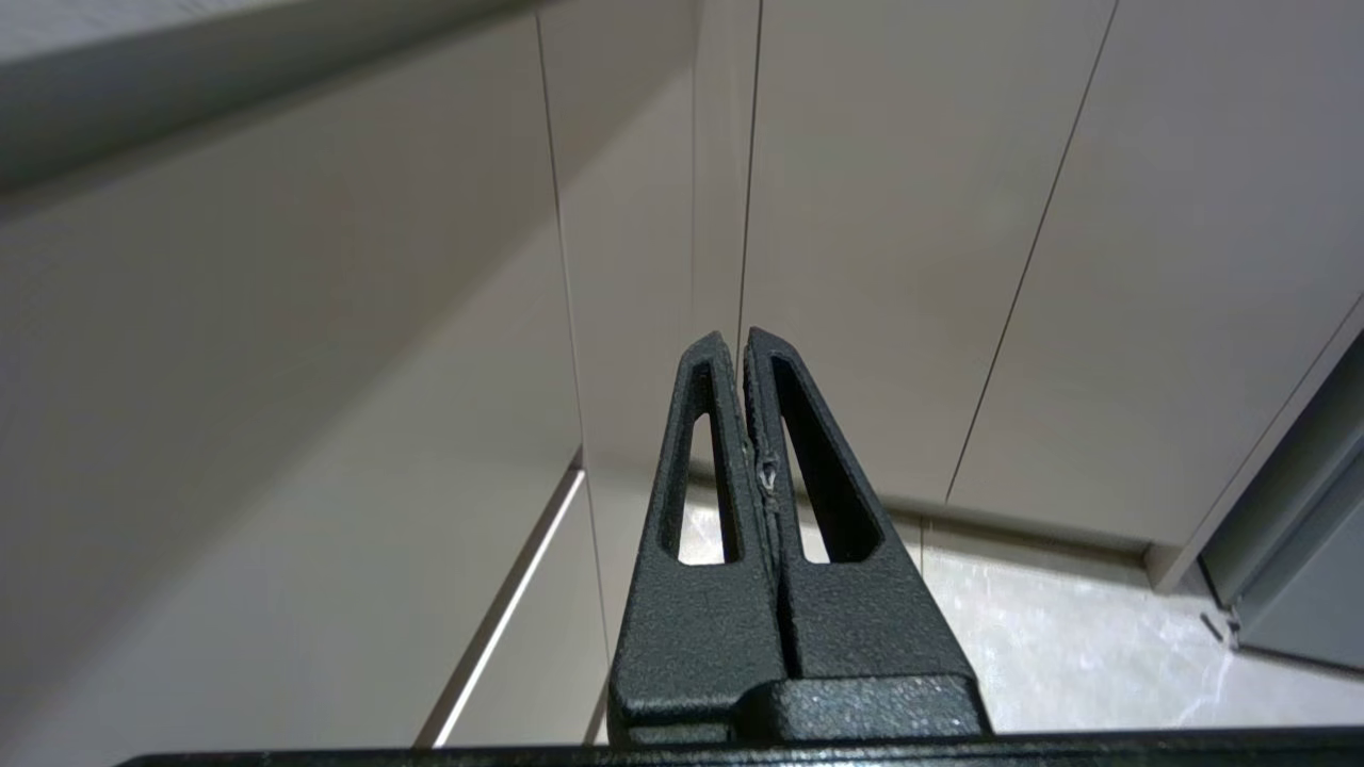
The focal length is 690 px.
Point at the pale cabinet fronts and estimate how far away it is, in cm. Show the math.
Location: (874, 213)
Endpoints: (750, 161), (1028, 256)
Size in pixels = √((1028 − 750)² + (256 − 161)²) = 294 px
True size ≈ 32.3 cm
Distance from the camera = focal length × true size ÷ size in pixels = 690 × 32.3 ÷ 294 = 75.8 cm
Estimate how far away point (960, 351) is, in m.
0.846
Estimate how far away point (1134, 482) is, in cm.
90.8
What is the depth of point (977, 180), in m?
0.718
